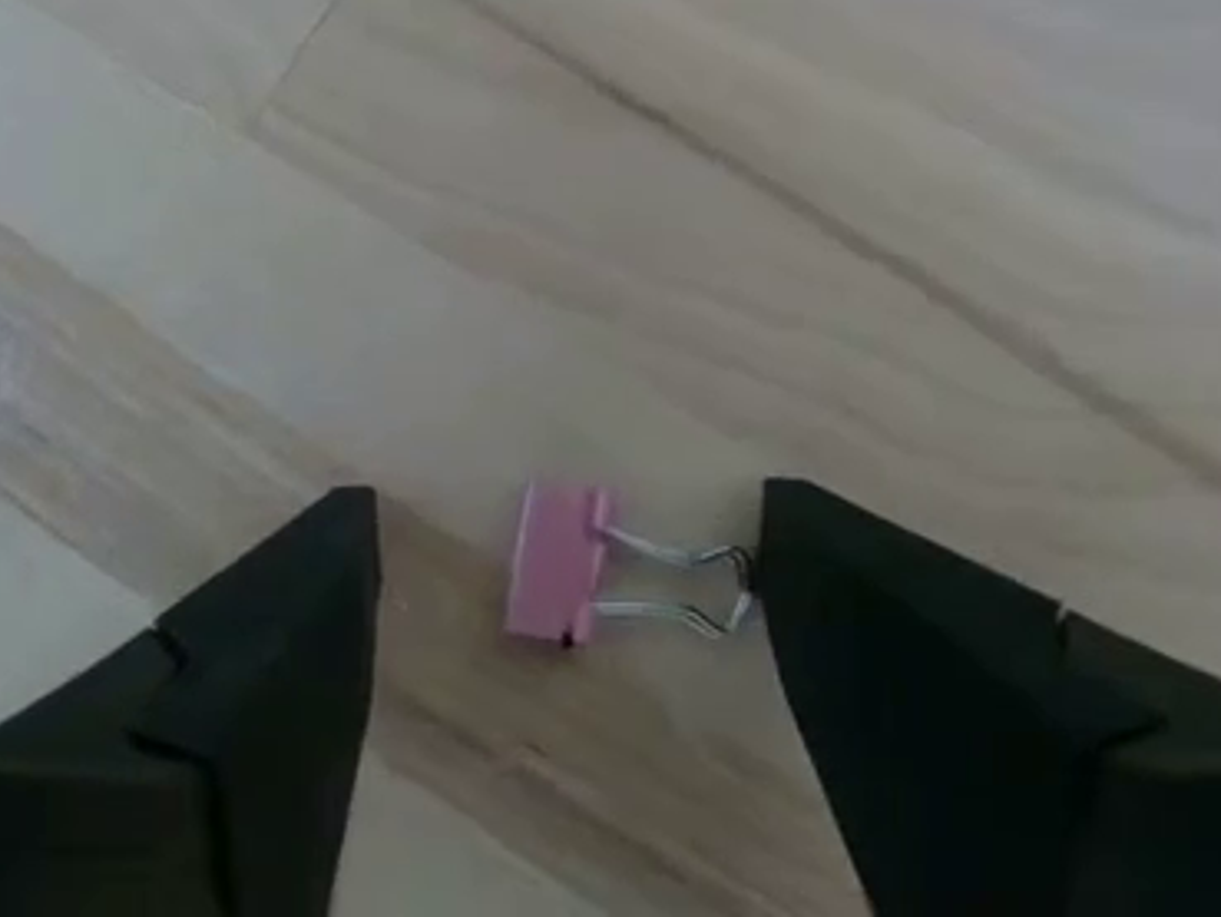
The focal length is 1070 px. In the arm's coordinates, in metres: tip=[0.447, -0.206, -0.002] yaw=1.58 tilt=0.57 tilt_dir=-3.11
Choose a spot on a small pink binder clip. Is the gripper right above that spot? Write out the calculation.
Small pink binder clip: pixel (557, 564)
Where the gripper would land: (557, 519)
Error right in the picture ≈ -0.001 m
Error up in the picture ≈ -0.004 m
Picture right, in the arm's axes = (cos(yaw), sin(yaw)) = (cos(1.58), sin(1.58)) = (-0.009, 1.000)
Picture up, in the arm's axes = (-sin(yaw), cos(yaw)) = (-1.000, -0.009)
Move = error right * picture right + error up * picture up = -0.001 * (-0.009, 1.000) + (-0.004) * (-1.000, -0.009) = (0.004, -0.001) m
Target = tip + move = (0.447, -0.206) + (0.004, -0.001) = (0.451, -0.207) m
Length of the move = sqrt(0.004^2 + (-0.001)^2) = 0.004 m
Lined up (within 0.02 m)? 0.004 < 0.02, so yes
